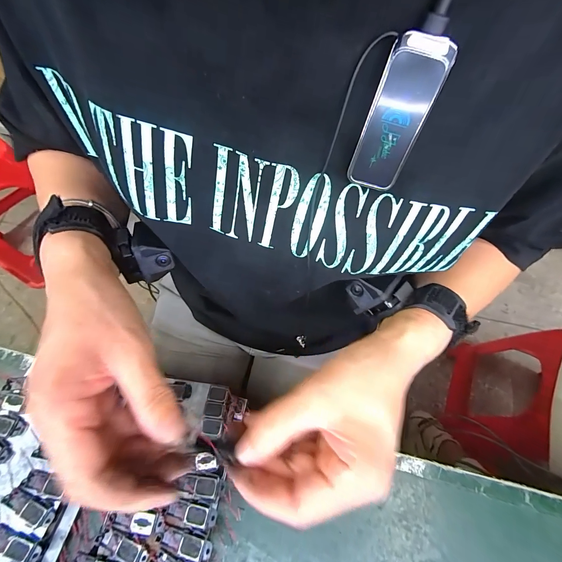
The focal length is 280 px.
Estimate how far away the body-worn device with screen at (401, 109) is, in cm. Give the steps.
Opposite edges: (433, 34), (359, 184)
True size ≈ 8.0 cm
Apparent size = √((433 - 359)² + (184 - 34)²) = 167 px
Depth = focal length × true size / apparent size = 280 × 8.0 / 167 = 13.4 cm
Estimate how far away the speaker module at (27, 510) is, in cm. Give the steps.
Opposite edges: (3, 497), (51, 520)
True size ≈ 4.0 cm
Apparent size = √((51 - 3)² + (520 - 497)²) = 53 px
Depth = focal length × true size / apparent size = 280 × 4.0 / 53 = 21.1 cm
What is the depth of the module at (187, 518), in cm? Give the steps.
Opposite edges: (165, 510), (215, 522)
True size ≈ 3.8 cm
Apparent size = √((215 - 165)² + (522 - 510)²) = 51 px
Depth = focal length × true size / apparent size = 280 × 3.8 / 51 = 20.9 cm
